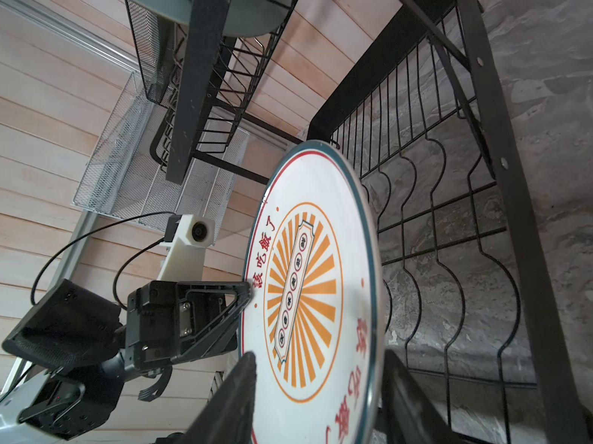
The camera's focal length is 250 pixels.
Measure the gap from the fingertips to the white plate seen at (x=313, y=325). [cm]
3.6
